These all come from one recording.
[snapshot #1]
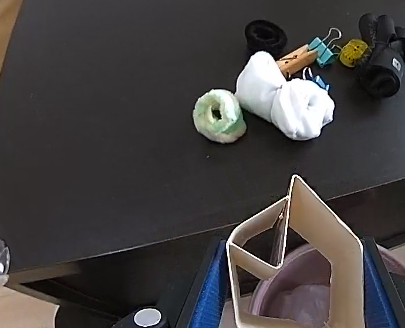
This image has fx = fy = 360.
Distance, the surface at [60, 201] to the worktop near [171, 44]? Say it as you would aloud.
seventeen centimetres
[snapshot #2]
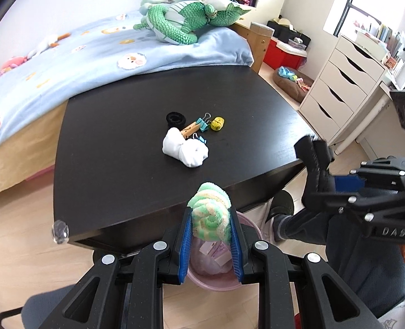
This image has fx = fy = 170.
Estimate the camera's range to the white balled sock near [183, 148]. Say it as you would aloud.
twenty-five centimetres
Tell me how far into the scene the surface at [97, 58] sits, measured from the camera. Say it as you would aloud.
forty-two centimetres
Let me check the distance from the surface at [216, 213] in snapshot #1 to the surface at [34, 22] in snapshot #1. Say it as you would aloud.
thirty-one centimetres
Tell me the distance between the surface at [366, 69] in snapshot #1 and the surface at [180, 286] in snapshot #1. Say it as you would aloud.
twenty-four centimetres
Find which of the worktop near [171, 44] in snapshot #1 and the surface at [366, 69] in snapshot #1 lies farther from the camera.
the worktop near [171, 44] in snapshot #1
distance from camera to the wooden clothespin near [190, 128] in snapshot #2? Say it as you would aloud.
thirty-one centimetres
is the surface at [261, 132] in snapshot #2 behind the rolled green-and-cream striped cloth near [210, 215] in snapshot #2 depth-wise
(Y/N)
Y
